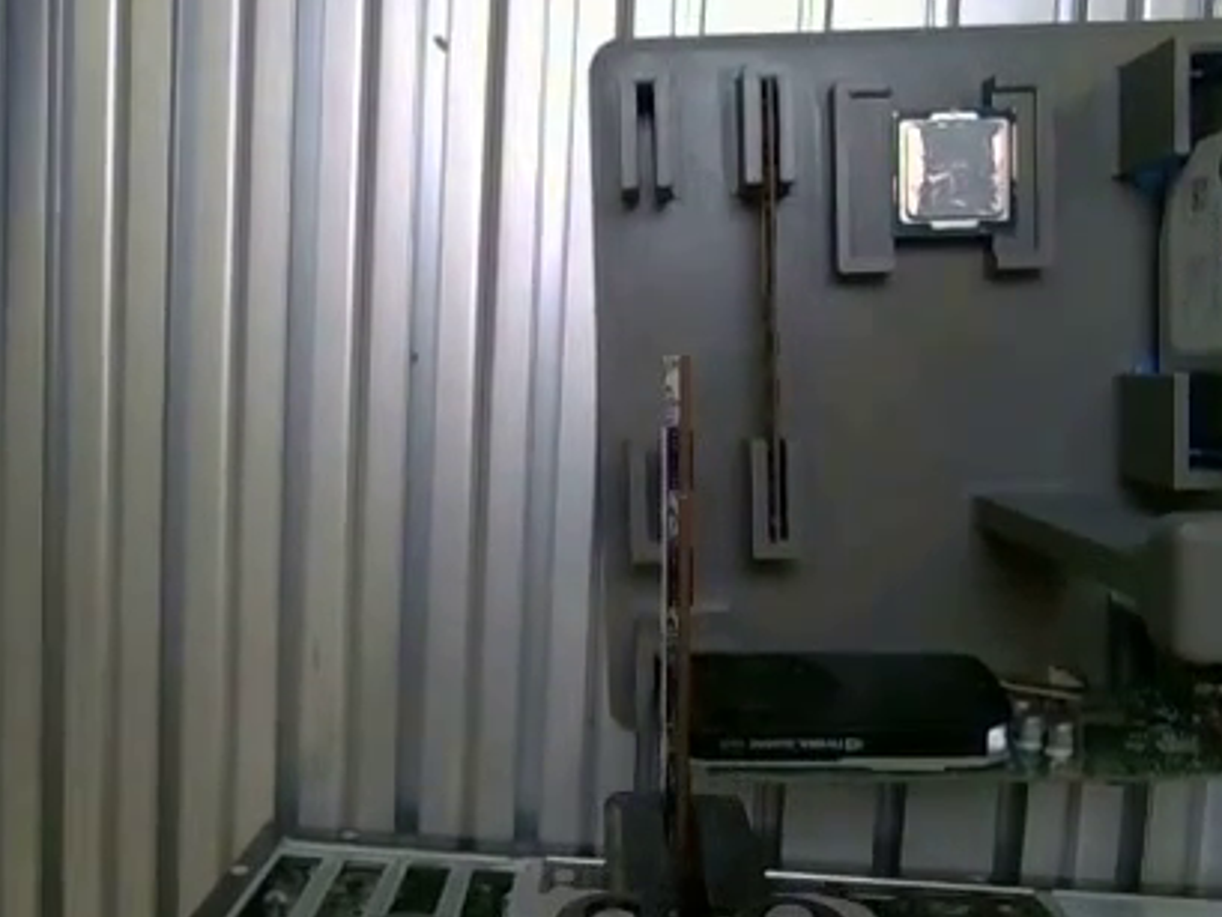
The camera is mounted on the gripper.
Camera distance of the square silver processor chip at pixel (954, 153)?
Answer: 13.5 inches
